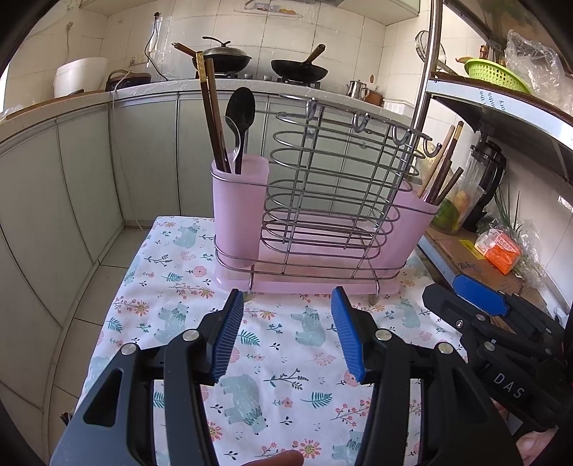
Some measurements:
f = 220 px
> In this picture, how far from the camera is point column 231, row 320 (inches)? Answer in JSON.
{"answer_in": 3.7}
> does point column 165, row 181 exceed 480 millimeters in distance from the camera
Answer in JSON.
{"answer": true}
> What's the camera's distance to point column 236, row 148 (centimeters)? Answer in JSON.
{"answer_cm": 22.3}
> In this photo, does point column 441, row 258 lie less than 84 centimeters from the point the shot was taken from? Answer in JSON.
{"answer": true}
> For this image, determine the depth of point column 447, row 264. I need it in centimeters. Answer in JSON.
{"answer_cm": 38.6}
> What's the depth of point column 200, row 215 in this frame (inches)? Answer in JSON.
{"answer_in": 41.7}
